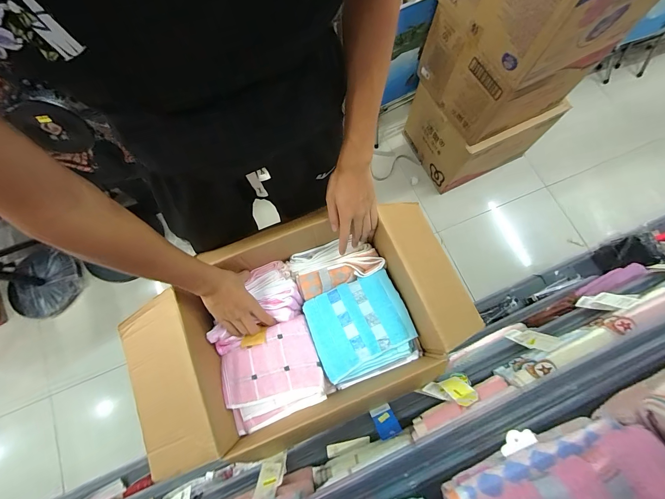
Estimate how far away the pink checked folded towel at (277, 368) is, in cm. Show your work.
Edge pixels: (223, 398), (317, 356)
True size ≈ 20.3 cm
Size in the image = √((317 - 223)² + (398 - 356)²) = 103 px
Focal length ≈ 300 px
Depth = focal length · true size / size in the image = 300 · 20.3 / 103 = 59.1 cm
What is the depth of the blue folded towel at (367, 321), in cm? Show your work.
Edge pixels: (314, 348), (408, 311)
True size ≈ 20.4 cm
Size in the image = √((408 - 314)² + (348 - 311)²) = 101 px
Depth = focal length · true size / size in the image = 300 · 20.4 / 101 = 60.6 cm
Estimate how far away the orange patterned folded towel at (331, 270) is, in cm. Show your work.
Edge pixels: (295, 281), (374, 248)
True size ≈ 18.8 cm
Size in the image = √((374 - 295)² + (281 - 248)²) = 86 px
Depth = focal length · true size / size in the image = 300 · 18.8 / 86 = 65.6 cm
